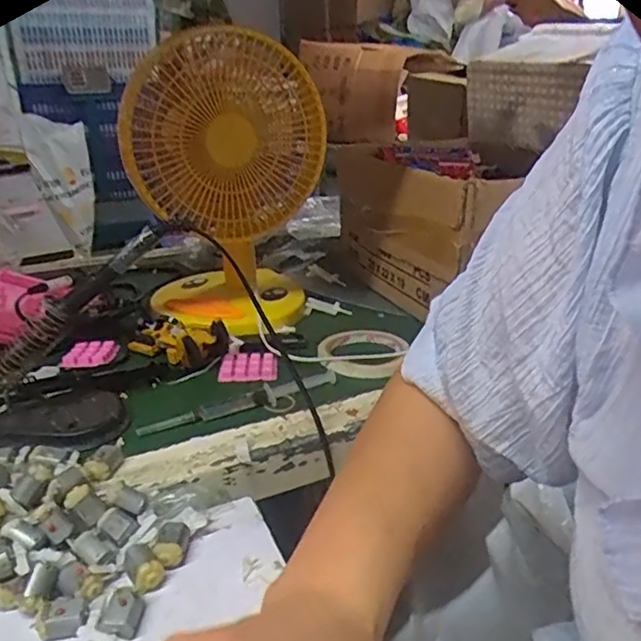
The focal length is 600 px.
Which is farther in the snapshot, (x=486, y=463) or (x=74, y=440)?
(x=74, y=440)

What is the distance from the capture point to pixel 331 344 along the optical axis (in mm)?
665

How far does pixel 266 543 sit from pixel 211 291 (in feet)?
1.399

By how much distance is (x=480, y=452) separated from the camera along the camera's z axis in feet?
1.196

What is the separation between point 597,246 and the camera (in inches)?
9.73

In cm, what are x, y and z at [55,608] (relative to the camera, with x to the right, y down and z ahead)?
(-15.4, 16.8, 34.8)

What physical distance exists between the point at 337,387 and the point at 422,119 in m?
1.270

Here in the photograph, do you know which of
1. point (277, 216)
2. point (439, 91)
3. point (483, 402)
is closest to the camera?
point (483, 402)

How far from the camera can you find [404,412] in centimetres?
37.5

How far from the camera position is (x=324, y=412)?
0.530 metres

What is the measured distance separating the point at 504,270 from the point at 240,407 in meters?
0.322

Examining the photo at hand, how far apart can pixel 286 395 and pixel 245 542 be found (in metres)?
0.181

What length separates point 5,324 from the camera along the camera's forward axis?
66.2 cm

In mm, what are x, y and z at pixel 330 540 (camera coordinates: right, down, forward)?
(5, 106, 288)

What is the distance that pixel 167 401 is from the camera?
0.576m

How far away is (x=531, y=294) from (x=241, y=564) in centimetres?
25.3

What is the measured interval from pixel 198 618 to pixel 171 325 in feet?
1.205

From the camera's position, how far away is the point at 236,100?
0.637m

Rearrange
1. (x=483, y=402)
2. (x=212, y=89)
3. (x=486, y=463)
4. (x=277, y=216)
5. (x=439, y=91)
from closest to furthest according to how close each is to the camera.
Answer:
(x=483, y=402) < (x=486, y=463) < (x=212, y=89) < (x=277, y=216) < (x=439, y=91)

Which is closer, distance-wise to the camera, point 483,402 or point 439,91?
point 483,402

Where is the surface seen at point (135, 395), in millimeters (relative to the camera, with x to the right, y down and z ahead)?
(-180, 73, 582)

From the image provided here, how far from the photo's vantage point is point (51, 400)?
22.11 inches

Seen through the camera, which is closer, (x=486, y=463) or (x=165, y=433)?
(x=486, y=463)
